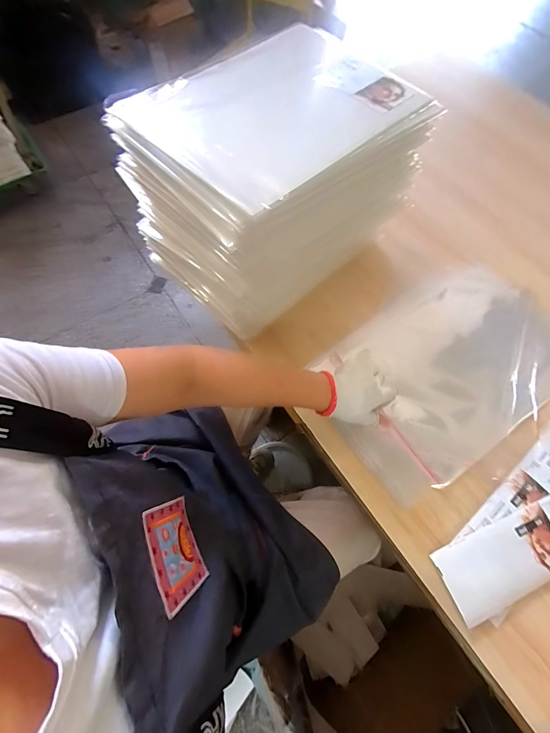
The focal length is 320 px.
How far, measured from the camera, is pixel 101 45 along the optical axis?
70.58 inches

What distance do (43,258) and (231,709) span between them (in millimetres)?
1946

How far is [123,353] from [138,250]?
151.1 cm

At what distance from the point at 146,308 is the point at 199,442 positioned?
3.851ft

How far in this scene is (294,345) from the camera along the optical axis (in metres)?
0.601

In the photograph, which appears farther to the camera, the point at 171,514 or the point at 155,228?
the point at 155,228

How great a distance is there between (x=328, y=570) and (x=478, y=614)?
0.205m

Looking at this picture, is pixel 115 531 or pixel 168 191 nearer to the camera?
pixel 115 531

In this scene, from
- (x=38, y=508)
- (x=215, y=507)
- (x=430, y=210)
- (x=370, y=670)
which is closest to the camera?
(x=38, y=508)

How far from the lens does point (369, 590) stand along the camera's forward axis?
3.335 ft

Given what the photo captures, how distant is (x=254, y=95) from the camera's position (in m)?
0.511

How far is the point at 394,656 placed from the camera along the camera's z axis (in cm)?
92.4

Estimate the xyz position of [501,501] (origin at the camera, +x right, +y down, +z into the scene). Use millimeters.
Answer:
(345, 206, 487)

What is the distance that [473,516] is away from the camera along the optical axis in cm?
48.5

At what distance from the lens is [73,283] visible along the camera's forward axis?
5.205 feet

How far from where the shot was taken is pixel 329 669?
94.4cm

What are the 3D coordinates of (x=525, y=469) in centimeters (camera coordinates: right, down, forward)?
(40.0, 16.5, 51.0)

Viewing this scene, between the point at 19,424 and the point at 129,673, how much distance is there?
0.537 feet

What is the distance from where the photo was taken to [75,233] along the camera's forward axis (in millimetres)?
1626

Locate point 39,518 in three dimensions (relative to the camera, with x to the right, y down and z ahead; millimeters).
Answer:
(-138, 89, 188)

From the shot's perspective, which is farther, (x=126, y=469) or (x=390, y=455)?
(x=390, y=455)

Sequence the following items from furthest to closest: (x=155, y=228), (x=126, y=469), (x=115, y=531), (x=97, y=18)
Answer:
(x=97, y=18) > (x=155, y=228) > (x=126, y=469) > (x=115, y=531)

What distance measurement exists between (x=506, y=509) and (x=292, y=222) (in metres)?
0.516
